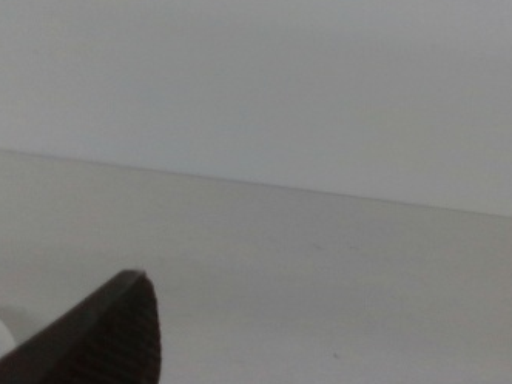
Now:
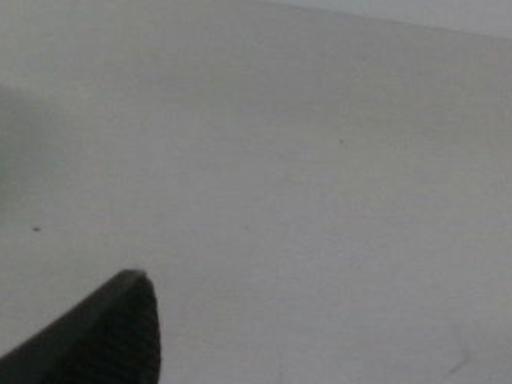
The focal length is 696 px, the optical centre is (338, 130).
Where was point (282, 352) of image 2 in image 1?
out of view
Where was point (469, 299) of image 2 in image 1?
out of view
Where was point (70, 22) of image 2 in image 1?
[78, 222]
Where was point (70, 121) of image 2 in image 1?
hidden
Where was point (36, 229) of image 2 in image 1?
out of view
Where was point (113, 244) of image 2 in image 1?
out of view
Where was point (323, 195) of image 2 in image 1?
out of view
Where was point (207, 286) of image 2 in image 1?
out of view
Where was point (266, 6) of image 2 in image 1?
[262, 189]
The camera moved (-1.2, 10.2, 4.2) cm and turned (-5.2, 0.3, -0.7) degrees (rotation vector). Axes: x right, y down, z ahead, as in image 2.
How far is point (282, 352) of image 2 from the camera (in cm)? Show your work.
Match in image 1: out of view, so can't triangulate
Depth ≈ 29.6 cm
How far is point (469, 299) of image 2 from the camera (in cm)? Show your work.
Match in image 1: out of view, so can't triangulate
Depth ≈ 34.0 cm
